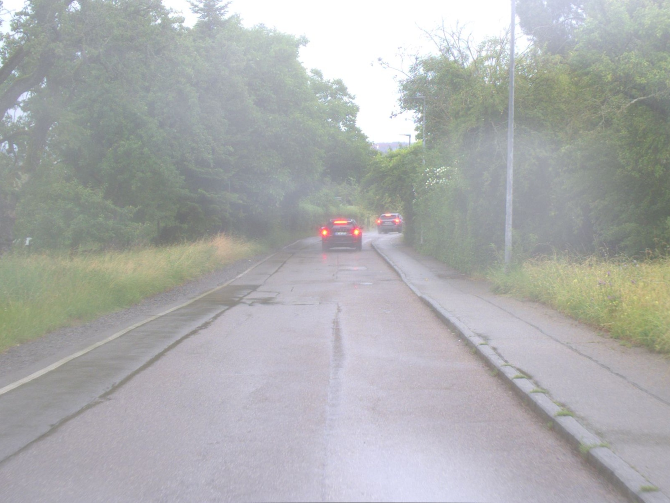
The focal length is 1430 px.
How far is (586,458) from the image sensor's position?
9.37 metres

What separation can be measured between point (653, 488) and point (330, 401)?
5375 millimetres

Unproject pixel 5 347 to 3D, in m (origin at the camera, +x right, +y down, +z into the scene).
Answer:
(-4.06, 1.17, 17.76)

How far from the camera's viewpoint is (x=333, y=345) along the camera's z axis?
1814 cm

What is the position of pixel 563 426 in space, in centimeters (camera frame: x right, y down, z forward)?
(169, 129, 1061)

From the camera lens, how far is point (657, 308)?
16451 millimetres

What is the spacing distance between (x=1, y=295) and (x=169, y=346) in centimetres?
414

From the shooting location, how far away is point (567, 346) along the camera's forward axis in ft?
54.3

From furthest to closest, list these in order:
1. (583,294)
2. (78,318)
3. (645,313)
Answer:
(78,318) → (583,294) → (645,313)

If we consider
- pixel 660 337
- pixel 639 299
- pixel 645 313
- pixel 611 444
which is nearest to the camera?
pixel 611 444

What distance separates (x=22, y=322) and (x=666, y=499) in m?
13.6

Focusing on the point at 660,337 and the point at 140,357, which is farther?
the point at 140,357

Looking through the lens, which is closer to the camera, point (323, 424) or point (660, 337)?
point (323, 424)

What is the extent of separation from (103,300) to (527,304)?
744 centimetres

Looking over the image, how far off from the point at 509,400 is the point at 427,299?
15408 mm

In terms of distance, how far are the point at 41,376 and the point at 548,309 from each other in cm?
974

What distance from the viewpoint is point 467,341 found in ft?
60.8

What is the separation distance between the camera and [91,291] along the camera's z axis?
24.9m

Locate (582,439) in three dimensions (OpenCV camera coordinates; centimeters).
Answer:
(169, 127, 977)

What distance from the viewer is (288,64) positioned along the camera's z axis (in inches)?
2531

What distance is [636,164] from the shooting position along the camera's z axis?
2779cm

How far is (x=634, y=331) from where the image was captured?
671 inches

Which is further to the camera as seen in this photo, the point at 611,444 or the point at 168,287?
the point at 168,287
